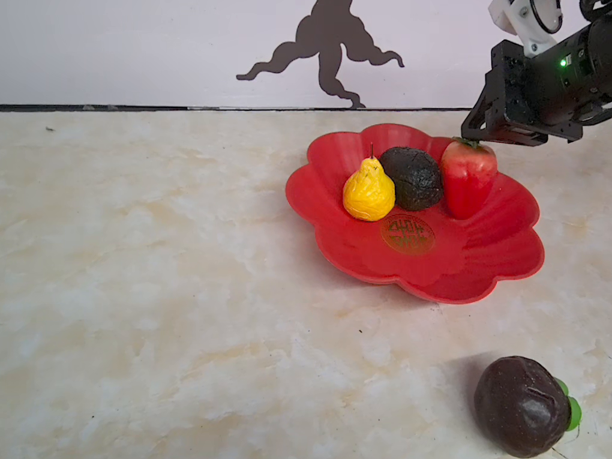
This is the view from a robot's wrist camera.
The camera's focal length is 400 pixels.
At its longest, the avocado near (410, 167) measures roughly 2.7 inches.
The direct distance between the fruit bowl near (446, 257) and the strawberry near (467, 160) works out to 3.9 inches.
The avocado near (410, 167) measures 1.9 inches across.
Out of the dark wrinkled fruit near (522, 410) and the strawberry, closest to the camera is the dark wrinkled fruit.
